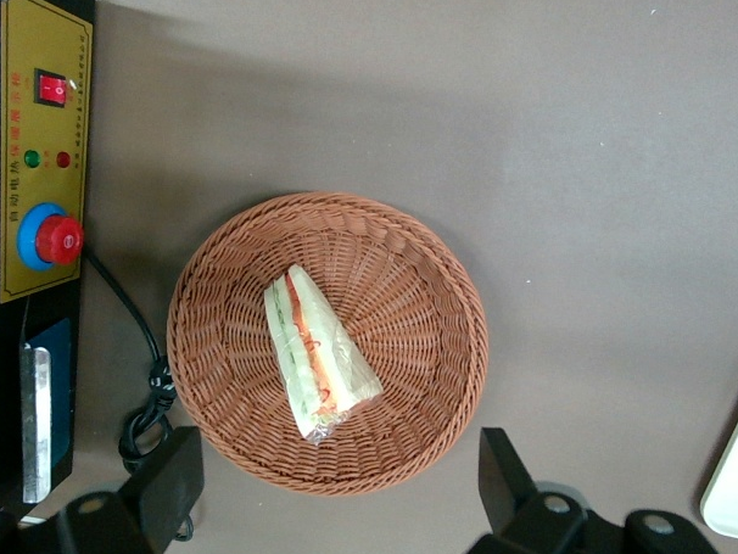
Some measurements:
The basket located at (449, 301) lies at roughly 42.7 cm from the camera.
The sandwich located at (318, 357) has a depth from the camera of 38.4 cm.
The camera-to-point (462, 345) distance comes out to 43.1 cm.
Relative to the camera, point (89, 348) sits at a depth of 49.9 cm.
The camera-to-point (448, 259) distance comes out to 40.3 cm.
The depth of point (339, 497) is 52.6 cm.
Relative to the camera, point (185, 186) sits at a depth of 45.7 cm.
